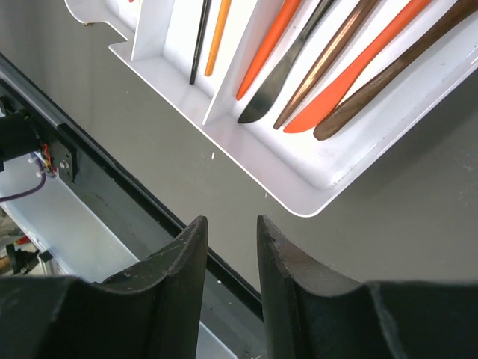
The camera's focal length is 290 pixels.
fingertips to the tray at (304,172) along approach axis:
6.7 cm.
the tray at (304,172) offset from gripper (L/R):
Right 5.3 cm.
